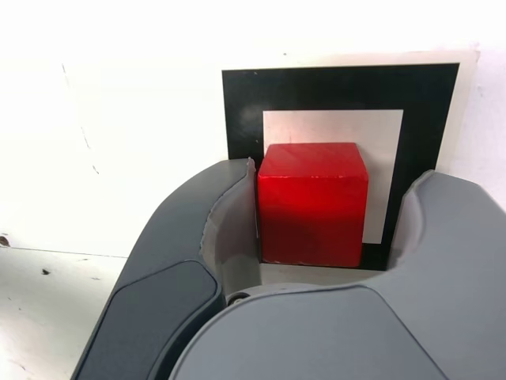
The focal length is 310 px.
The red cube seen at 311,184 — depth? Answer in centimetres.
Close to 11.2 centimetres.
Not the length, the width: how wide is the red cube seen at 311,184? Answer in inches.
The red cube seen at 311,184: about 1.5 inches.
